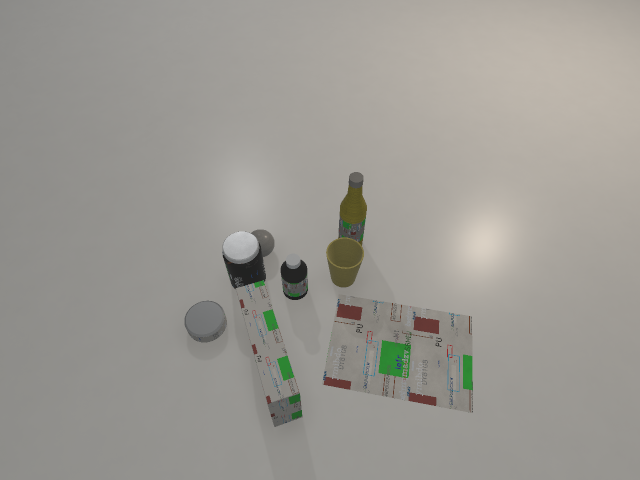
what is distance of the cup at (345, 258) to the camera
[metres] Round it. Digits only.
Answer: 1.04
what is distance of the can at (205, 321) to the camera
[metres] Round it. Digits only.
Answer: 0.95
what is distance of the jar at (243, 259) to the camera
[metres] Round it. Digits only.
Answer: 0.92
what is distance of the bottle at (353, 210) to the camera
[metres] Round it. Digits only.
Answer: 0.97
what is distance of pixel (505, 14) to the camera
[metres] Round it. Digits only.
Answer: 1.77
